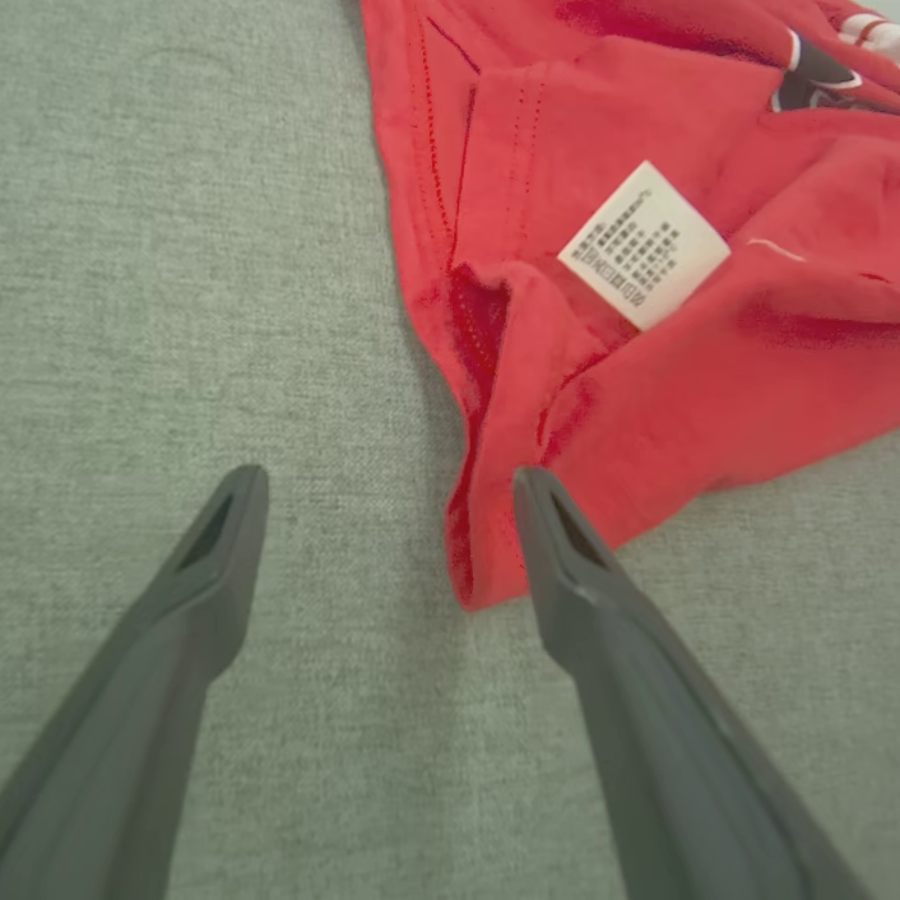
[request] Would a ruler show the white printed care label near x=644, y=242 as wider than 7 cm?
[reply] Nope.
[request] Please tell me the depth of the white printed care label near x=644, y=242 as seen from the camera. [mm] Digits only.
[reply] 133
